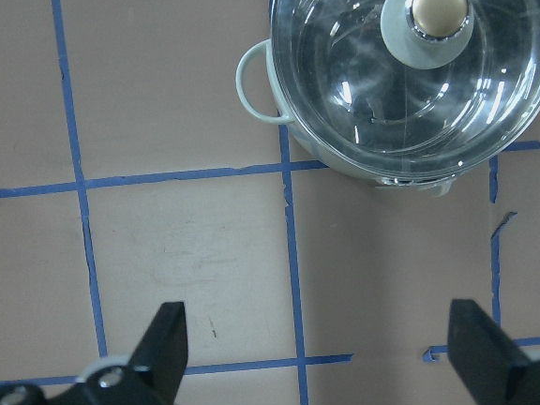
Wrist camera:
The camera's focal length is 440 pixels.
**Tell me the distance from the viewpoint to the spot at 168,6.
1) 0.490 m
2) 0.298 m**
1

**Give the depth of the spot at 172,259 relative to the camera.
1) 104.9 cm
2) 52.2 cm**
2

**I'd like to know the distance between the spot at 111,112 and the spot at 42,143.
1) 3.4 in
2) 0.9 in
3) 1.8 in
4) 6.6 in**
1

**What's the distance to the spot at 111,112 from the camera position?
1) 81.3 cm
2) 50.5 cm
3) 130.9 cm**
2

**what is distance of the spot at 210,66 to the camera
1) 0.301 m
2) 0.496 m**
2

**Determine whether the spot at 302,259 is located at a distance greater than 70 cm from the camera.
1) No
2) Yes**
1

